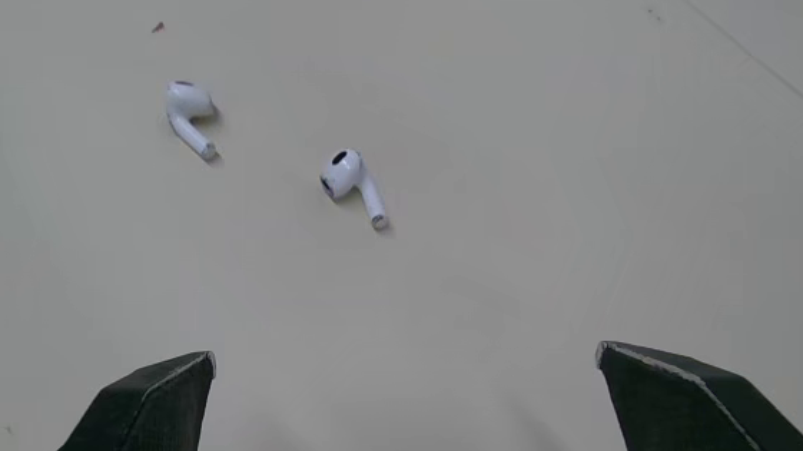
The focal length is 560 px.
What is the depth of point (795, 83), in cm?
23.7
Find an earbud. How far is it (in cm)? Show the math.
Pixel: (188, 103)
Edges: (189, 83), (191, 146)
Size in the image = √((191 − 189)² + (146 − 83)²) = 63 px
Physical size ≈ 2.3 cm
Depth = focal length × physical size ÷ size in the image = 560 × 2.3 ÷ 63 = 20.4 cm
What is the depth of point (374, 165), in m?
0.200
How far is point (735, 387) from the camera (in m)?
0.072
